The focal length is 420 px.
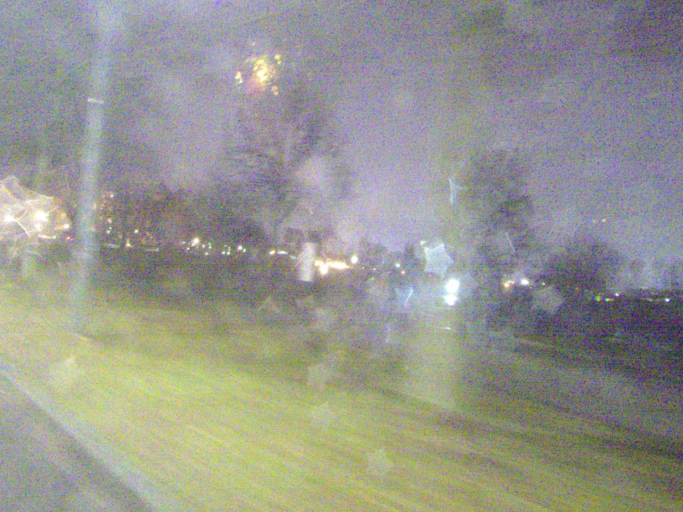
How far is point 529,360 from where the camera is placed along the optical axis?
26.8 feet

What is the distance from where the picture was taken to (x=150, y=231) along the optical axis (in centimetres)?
5256

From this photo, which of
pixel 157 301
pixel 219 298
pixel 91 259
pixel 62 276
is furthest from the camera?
pixel 62 276

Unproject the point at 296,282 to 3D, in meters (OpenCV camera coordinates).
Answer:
(-2.18, 1.25, 20.42)

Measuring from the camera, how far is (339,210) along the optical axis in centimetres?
1797

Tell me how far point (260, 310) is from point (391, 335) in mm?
3716

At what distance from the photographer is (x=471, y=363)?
724 cm

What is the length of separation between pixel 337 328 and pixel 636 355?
793 centimetres

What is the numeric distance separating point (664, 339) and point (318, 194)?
13.1 m

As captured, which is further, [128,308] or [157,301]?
[157,301]

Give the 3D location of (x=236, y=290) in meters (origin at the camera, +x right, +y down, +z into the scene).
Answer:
(-3.83, 1.20, 15.22)

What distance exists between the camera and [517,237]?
34465 millimetres

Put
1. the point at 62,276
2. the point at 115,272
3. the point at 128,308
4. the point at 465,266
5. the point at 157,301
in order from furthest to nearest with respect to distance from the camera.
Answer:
the point at 115,272 → the point at 62,276 → the point at 157,301 → the point at 128,308 → the point at 465,266

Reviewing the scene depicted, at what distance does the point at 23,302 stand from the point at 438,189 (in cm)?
855

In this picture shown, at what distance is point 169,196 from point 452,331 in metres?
55.7

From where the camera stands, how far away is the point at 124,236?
2339 inches

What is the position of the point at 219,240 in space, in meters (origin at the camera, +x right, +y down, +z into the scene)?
(-14.35, -1.82, 49.10)

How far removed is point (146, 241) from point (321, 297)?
43.4 metres

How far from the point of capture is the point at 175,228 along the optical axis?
53583 millimetres

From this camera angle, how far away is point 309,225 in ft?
62.7

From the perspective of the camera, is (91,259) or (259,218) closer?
(91,259)

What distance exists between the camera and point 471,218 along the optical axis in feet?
12.9

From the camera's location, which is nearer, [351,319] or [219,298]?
[351,319]
